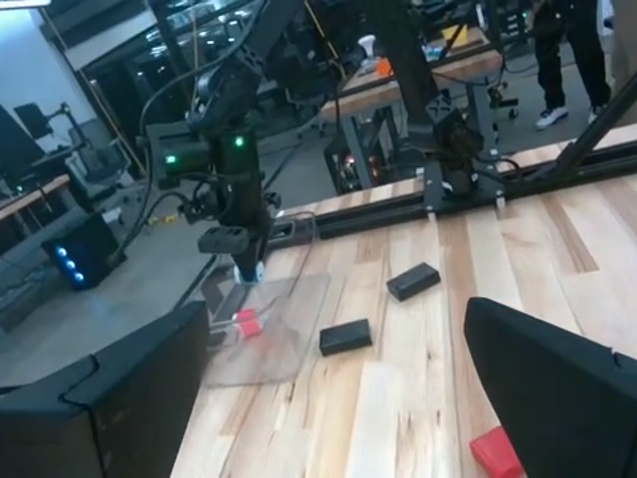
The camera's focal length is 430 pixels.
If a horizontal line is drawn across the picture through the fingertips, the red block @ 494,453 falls below it.
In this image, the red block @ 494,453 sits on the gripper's right.
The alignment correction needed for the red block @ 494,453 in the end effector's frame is 13.6 cm right and 20.9 cm down.
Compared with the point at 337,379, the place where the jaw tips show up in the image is higher.
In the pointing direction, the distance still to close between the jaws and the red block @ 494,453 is 15.8 cm.
